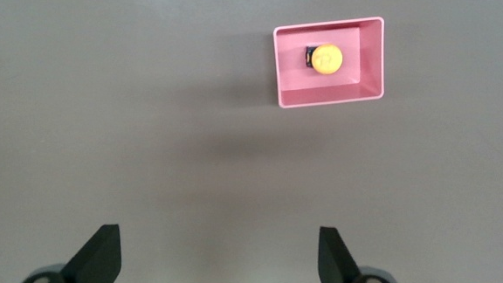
Operator: Please say whether the yellow button is too wide for gripper fingers that open to 0.02 m. Reply YES or NO.
Robot: YES
Operator: If we moved the yellow button instead of the camera, which way sideways would it need to go to be horizontally centred in the photo?
Robot: Left
Operator: What 3D move in camera directions (left/right, up/down, forward/back) takes the pink bin at pixel (358, 80) to the position of the yellow button at pixel (327, 58)?
Robot: Left: 0.071 m, up: 0.020 m, back: 0.090 m
